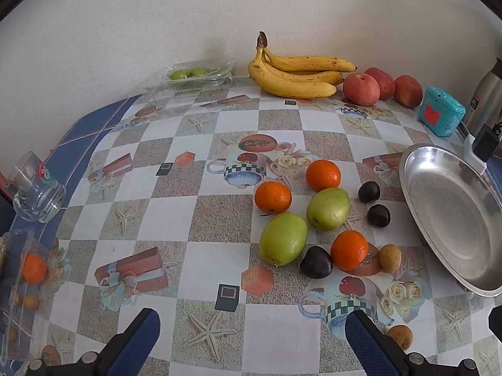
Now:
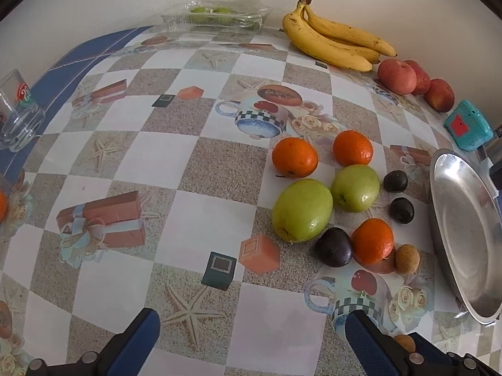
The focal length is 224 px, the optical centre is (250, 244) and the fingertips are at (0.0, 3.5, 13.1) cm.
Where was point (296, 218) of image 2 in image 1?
[275, 246]
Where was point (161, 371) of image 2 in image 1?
out of view
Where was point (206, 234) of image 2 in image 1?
[213, 272]
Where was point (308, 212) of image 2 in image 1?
[283, 239]
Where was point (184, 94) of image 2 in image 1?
[180, 160]
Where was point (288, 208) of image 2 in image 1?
[268, 240]
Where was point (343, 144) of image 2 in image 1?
[312, 174]
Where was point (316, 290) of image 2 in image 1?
[308, 300]
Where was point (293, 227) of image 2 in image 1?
[274, 253]
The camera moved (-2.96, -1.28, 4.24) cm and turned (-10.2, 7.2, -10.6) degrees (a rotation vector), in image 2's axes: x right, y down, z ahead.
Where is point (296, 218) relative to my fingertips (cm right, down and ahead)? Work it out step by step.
Match in image 1: (275, 246)
Lens distortion: small
Corrected for the turn = (275, 246) rotated by (10.2, -7.2, 10.6) degrees = (250, 208)
Shift in x = 250 - 296 = -46 px
Pixels from centre = 250 - 250 = 0 px
Depth = (focal length * move right - pixels from centre * move ahead) / shift = (224 * (-2.96) - 0 * 4.24) / (-46) = (-663.04 - 0) / (-46) = -663.04 / (-46) = 14.4 cm
Right of the camera = (x - centre x) * depth / focal length = (296 - 250) * 14.4 / 224 = 3.0 cm
Down from the camera = (y - centre y) * depth / focal length = (218 - 244) * 14.4 / 224 = -1.7 cm
Offset = (right, down, depth) - fingertips = (3.0, -1.7, 14.4) - (0.0, 3.5, 13.1) = (3.0, -5.2, 1.3) cm
Between the fingers? no
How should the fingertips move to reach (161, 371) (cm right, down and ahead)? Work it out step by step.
Match in image 1: out of view, so can't triangulate
Depth by eye ~ 13.3 cm
Right of the camera ~ -6.4 cm
Down from the camera ~ 9.1 cm
Offset = (right, down, depth) - fingertips = (-6.4, 9.1, 13.3) - (0.0, 3.5, 13.1) = (-6.4, 5.6, 0.2) cm
Between the fingers? no
